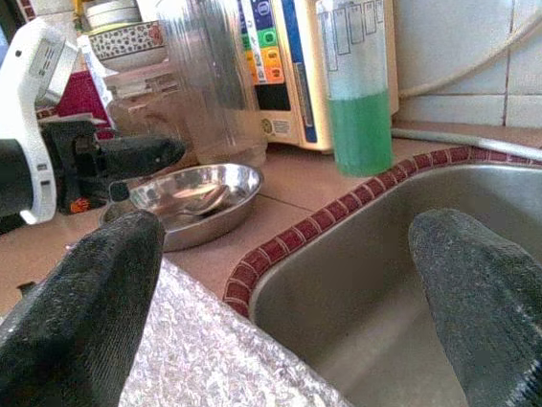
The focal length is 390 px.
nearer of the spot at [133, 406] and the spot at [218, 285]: The spot at [133, 406].
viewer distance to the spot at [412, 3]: 47.7 cm.
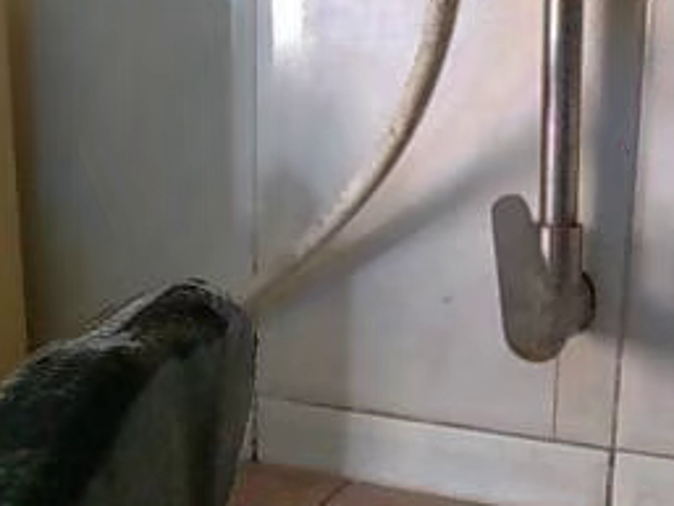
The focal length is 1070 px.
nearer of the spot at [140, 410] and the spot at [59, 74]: The spot at [140, 410].
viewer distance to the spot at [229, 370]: 9.7 cm.
